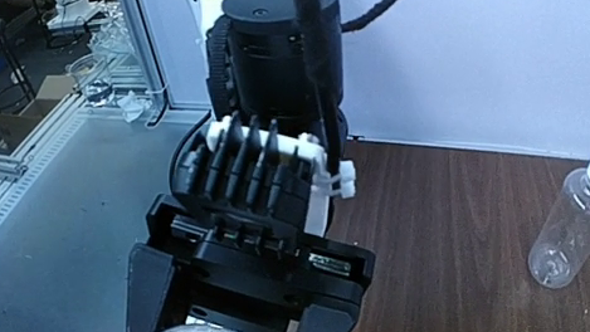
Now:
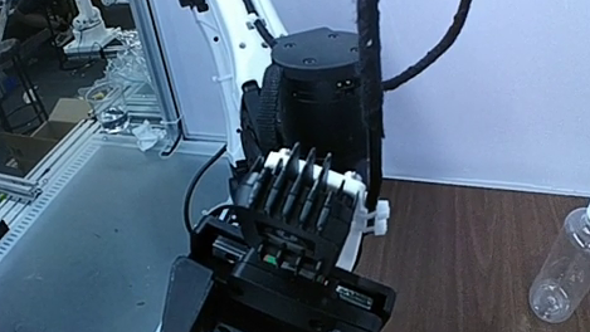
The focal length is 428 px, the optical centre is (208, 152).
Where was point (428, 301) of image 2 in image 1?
[424, 266]
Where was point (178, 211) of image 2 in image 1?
[163, 181]
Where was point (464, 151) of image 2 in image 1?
[457, 113]
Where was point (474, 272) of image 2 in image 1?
[471, 236]
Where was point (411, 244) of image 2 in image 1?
[406, 209]
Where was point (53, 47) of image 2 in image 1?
[39, 25]
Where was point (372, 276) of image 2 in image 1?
[367, 242]
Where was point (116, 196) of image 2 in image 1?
[102, 169]
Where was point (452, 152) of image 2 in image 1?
[445, 115]
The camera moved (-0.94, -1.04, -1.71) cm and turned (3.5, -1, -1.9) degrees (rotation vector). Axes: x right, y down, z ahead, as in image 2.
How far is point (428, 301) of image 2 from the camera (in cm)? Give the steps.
In image 1: (424, 266)
Lens distortion: too large to triangulate
Depth ≈ 46.0 cm
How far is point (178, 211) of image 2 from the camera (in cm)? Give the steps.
In image 1: (163, 181)
Lens distortion: small
With the camera's turn undone = (163, 181) rotated by (-3.5, 1, 1.9) degrees = (169, 206)
Shift in x = 169 - 178 = -9 px, too small to triangulate
Depth ≈ 68.5 cm
